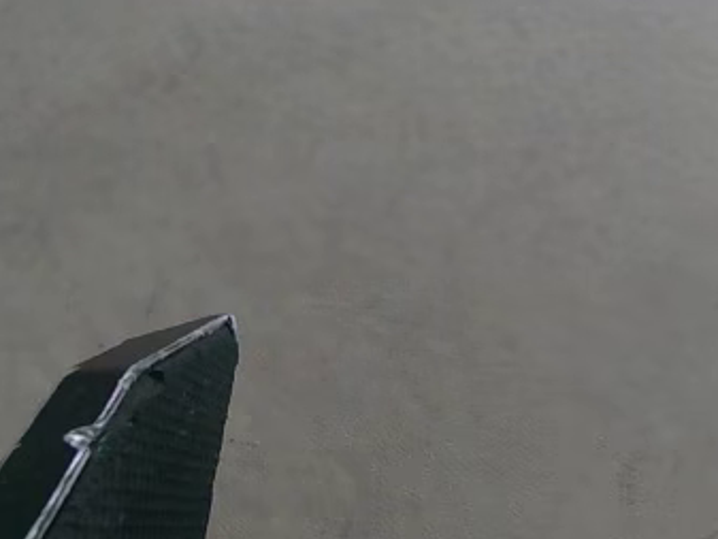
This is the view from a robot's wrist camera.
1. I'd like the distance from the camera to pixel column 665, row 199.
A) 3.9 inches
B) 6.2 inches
B)
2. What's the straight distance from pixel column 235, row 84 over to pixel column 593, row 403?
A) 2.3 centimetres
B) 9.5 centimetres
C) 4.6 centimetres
B)
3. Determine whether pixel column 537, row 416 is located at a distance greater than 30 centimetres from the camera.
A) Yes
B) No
B)
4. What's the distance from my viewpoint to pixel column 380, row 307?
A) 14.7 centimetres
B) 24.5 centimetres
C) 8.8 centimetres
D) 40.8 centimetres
A)
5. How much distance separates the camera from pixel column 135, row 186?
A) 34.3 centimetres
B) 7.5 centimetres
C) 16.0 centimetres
C)
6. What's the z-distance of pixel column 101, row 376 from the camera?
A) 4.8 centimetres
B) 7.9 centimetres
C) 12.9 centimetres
B)
